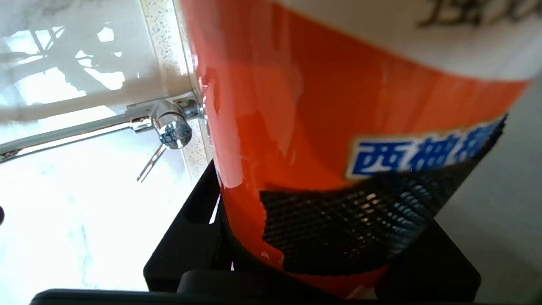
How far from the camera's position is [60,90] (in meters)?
0.395

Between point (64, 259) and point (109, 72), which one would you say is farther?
point (64, 259)

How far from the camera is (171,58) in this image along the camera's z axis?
43.0 centimetres

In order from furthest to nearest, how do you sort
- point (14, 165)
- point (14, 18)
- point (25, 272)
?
point (25, 272) → point (14, 165) → point (14, 18)

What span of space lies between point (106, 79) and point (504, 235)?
54.4 centimetres

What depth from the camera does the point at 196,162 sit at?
56.9 cm

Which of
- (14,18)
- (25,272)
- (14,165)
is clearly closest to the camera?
(14,18)

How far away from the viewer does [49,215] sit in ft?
1.630

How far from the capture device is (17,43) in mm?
351

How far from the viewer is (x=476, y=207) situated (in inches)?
12.02

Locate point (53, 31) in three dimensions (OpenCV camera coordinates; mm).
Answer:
(-285, -163, 358)

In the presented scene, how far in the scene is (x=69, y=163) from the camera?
0.463m

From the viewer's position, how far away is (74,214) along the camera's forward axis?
1.699 ft

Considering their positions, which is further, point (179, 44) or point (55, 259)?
point (55, 259)

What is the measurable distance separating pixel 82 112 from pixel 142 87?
0.310 feet

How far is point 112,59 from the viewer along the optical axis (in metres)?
0.401

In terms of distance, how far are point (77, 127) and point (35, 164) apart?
0.126m

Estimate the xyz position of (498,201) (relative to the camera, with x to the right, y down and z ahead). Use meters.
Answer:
(0.233, 0.048, 0.283)

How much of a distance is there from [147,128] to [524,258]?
485 millimetres

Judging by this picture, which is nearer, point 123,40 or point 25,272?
point 123,40

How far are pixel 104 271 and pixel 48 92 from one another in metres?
0.425

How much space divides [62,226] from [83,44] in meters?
0.347

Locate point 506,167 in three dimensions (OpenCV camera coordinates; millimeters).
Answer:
(227, 12, 266)
